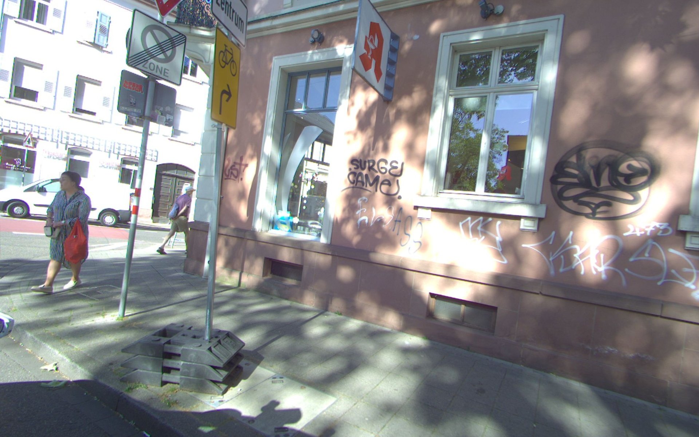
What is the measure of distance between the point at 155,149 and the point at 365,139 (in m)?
20.4

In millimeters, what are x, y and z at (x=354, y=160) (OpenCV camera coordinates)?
(47, -919, 5026)

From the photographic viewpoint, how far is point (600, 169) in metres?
3.60

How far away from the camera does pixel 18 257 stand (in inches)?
283

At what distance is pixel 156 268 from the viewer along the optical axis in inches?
271

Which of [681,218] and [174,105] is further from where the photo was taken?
[174,105]

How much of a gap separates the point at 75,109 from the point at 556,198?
922 inches

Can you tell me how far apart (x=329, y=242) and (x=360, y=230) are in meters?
0.54

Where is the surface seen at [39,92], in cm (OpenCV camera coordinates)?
(-1573, -658, 1811)

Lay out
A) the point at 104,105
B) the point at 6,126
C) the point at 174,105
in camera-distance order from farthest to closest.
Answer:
the point at 104,105, the point at 6,126, the point at 174,105

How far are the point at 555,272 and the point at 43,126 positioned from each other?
23464mm

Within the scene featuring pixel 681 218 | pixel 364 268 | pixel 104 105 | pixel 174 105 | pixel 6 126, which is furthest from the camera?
pixel 104 105

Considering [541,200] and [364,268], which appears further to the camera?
[364,268]

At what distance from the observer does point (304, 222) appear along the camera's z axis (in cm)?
964

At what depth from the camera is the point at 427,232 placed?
4.46 meters

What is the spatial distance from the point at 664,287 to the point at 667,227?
538mm

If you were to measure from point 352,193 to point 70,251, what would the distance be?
12.5 ft

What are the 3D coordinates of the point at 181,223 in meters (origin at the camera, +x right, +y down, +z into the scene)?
(-4.39, -0.11, 9.32)

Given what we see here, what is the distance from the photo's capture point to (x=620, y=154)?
3.53 metres

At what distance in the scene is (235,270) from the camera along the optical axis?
234 inches

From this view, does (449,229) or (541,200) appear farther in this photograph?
(449,229)

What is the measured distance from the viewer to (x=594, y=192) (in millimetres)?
3602

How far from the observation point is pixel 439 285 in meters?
4.26
